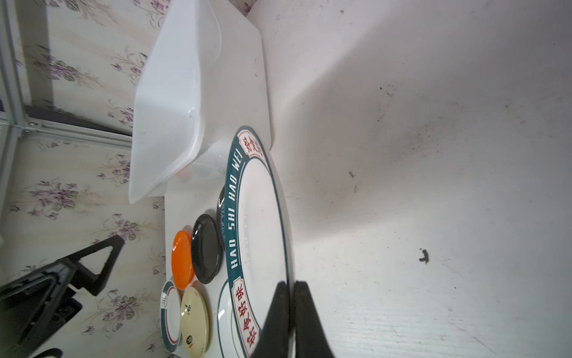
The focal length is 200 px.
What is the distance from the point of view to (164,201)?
84.2 centimetres

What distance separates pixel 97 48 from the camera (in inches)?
21.04

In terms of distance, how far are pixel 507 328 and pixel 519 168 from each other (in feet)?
0.39

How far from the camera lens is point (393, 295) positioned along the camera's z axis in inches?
8.52

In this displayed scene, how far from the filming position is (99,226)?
67.6 centimetres

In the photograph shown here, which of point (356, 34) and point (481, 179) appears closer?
point (481, 179)

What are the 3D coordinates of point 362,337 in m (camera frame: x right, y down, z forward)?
(0.088, 0.175, 0.235)

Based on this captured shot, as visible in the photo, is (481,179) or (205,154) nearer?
(481,179)

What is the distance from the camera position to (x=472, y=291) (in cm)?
17.5

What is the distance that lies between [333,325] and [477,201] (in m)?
0.21

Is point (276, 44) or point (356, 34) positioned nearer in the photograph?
point (356, 34)

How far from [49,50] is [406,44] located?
2.698 feet

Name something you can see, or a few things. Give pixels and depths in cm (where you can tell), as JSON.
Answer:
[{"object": "white bench", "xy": [402, 186], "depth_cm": 21.9}, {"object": "HAO SHI HAO WEI plate", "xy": [260, 236]}]

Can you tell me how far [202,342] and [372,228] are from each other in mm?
490

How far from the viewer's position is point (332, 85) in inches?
11.55

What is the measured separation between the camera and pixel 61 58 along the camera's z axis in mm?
541

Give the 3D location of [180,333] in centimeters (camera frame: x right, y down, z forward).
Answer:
(-29.5, 39.9, 55.1)

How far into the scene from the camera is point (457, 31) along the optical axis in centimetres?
19.8
